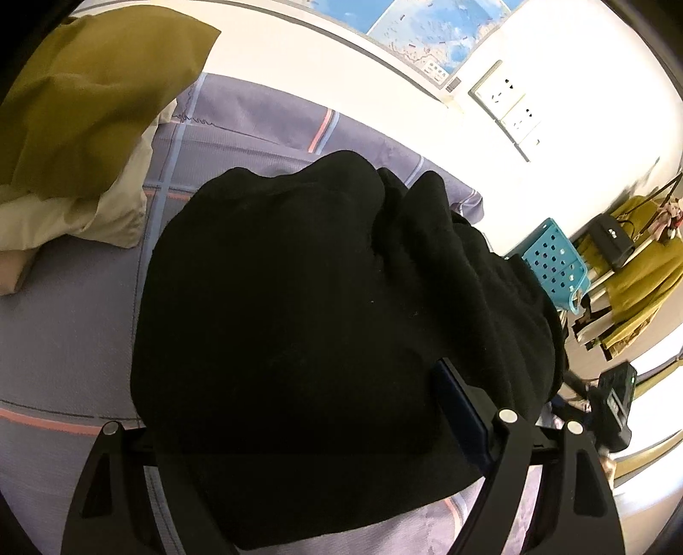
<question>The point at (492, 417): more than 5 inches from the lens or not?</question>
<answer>nope</answer>
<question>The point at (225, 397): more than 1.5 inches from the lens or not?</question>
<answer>yep</answer>
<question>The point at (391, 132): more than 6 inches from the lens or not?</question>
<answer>yep</answer>
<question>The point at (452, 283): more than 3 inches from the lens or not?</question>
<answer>yep</answer>
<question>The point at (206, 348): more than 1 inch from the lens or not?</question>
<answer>yep</answer>
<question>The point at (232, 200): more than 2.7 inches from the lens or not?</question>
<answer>yep</answer>
